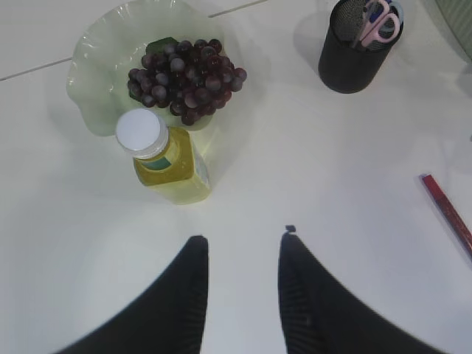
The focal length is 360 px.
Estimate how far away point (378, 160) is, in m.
0.480
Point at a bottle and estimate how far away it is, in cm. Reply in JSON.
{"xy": [169, 166], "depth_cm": 34.9}
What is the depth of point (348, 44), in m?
0.460
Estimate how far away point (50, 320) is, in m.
0.461
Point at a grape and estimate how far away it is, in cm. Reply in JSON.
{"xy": [215, 43], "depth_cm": 46.2}
